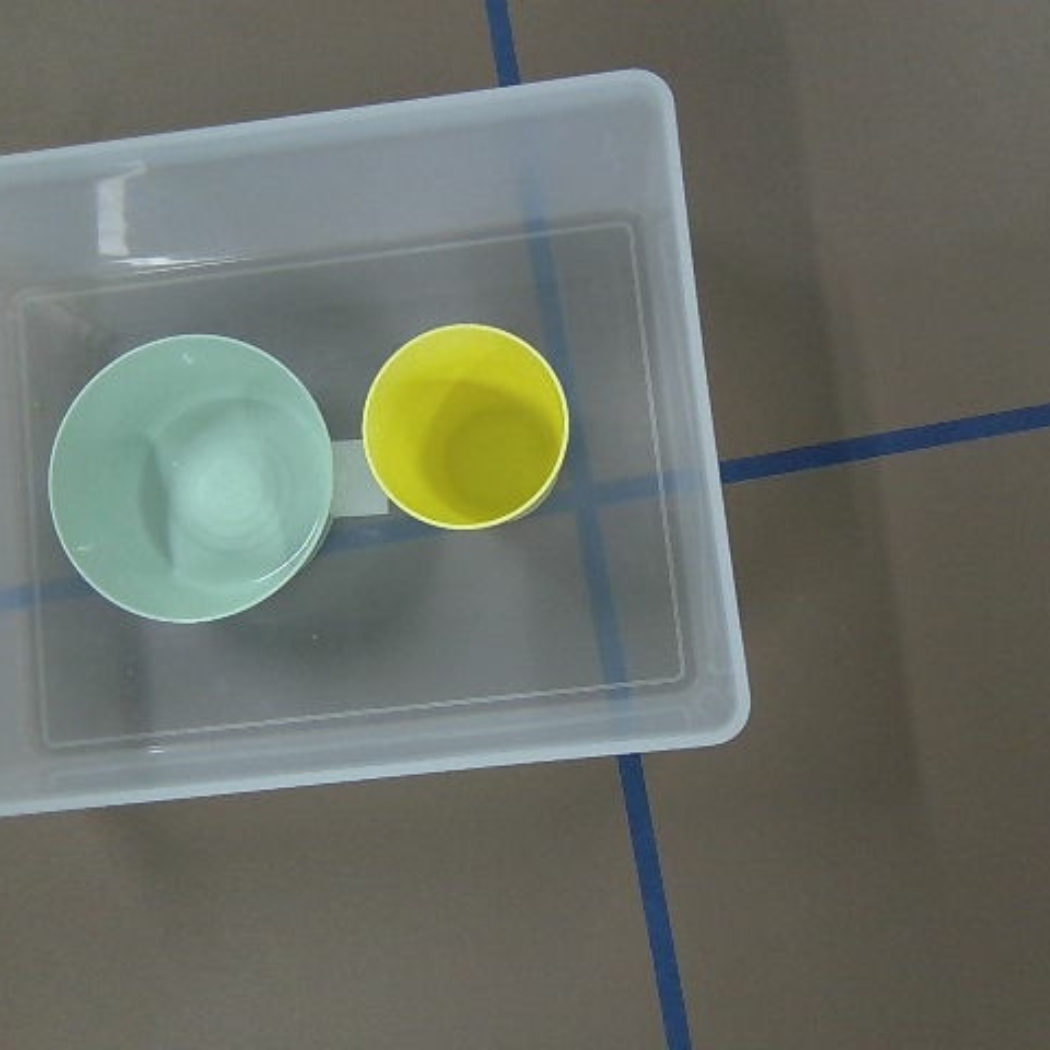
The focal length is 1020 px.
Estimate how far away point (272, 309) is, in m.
0.47
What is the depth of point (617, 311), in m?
0.46
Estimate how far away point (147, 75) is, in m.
0.48
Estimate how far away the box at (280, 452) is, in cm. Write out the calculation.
Actual span ≈ 23.9 cm
Opposite edges: (247, 122), (315, 784)
Span in pixels = √((315 - 247)² + (784 - 122)²) = 665 px
Depth = focal length × actual span / span in pixels = 1020 × 23.9 / 665 = 36.7 cm
